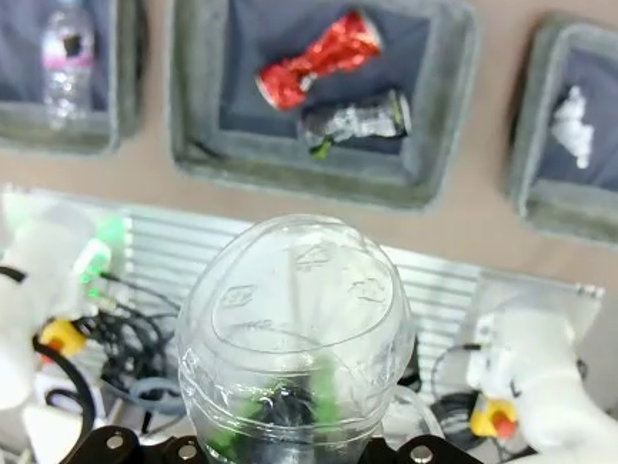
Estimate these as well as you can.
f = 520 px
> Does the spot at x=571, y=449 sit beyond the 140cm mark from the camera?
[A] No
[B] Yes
A
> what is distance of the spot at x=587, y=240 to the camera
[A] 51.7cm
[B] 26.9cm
A
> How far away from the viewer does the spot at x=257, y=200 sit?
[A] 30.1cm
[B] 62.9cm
B
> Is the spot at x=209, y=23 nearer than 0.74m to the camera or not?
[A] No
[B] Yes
B
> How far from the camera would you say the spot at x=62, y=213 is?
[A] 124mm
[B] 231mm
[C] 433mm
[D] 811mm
D
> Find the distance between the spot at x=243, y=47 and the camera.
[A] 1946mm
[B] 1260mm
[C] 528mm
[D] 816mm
C
